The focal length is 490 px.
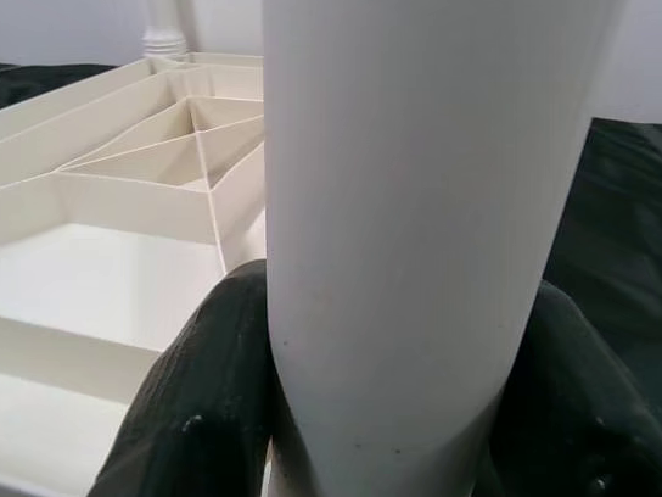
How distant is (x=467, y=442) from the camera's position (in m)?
0.065

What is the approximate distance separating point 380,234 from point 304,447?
33 millimetres

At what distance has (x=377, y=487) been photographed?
0.214ft

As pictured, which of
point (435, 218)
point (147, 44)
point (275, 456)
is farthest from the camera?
point (147, 44)

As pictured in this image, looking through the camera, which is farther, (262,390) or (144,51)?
(144,51)

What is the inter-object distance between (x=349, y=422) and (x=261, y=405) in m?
0.011

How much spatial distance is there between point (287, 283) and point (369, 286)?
11mm

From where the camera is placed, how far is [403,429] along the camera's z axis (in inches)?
2.40

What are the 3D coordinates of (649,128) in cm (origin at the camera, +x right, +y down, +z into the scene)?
(33.0, -12.5, 50.5)

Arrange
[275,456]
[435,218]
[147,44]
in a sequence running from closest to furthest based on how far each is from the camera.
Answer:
[435,218]
[275,456]
[147,44]

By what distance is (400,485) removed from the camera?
6.5 cm

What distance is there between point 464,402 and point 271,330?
2.6cm

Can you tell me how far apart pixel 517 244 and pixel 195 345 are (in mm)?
40

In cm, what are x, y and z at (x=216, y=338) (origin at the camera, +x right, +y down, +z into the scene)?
(-1.5, 1.1, 6.3)

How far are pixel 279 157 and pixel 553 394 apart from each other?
0.043 metres

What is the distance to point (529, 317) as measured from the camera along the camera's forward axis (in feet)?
0.220

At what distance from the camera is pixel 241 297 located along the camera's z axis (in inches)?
2.72

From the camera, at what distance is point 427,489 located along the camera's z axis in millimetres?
66

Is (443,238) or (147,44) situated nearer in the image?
(443,238)

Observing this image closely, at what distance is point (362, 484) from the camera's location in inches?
2.58

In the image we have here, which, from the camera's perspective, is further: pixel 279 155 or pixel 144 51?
pixel 144 51

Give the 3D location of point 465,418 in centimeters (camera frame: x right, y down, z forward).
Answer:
(1.7, 2.1, 6.2)

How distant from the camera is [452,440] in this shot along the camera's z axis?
63 mm
